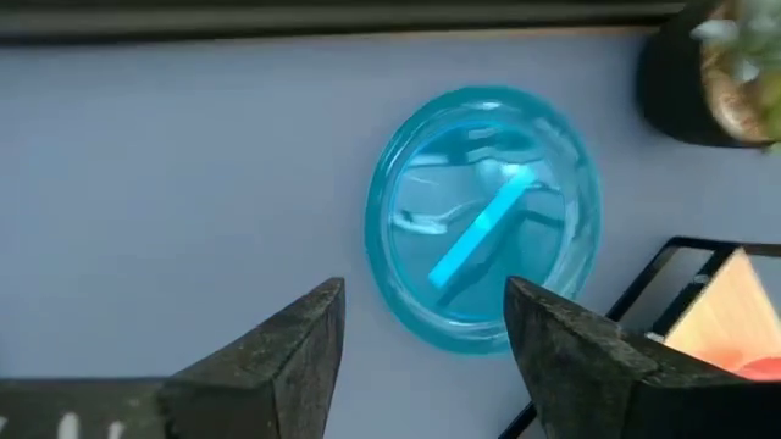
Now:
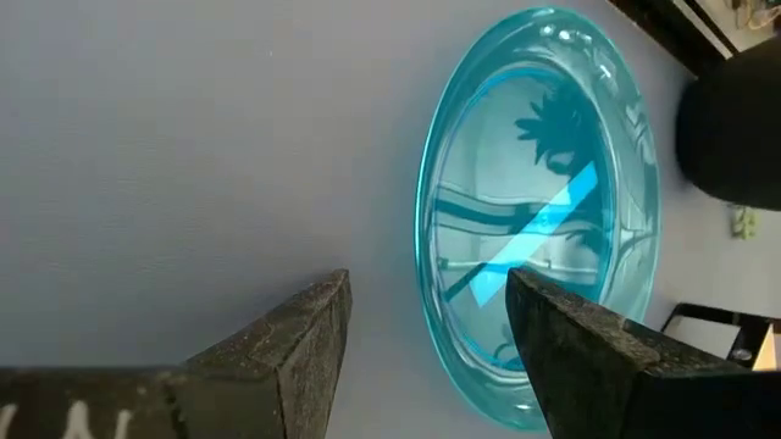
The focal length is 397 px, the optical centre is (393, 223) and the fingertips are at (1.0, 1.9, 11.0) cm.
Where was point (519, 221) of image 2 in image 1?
[467, 219]
